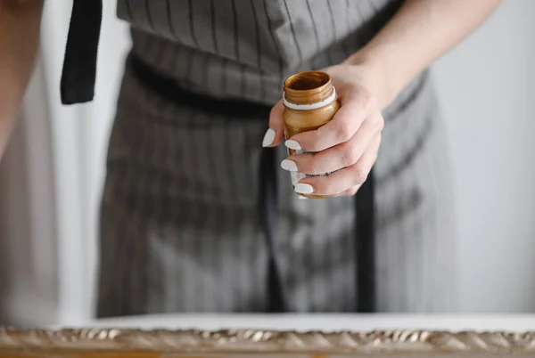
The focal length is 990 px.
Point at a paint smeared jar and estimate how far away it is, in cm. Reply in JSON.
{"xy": [308, 109], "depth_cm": 59.9}
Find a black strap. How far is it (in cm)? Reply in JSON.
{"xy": [269, 226], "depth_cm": 87.5}
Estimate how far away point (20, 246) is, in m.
1.029
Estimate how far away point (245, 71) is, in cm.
77.5
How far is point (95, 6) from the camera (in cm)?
70.1
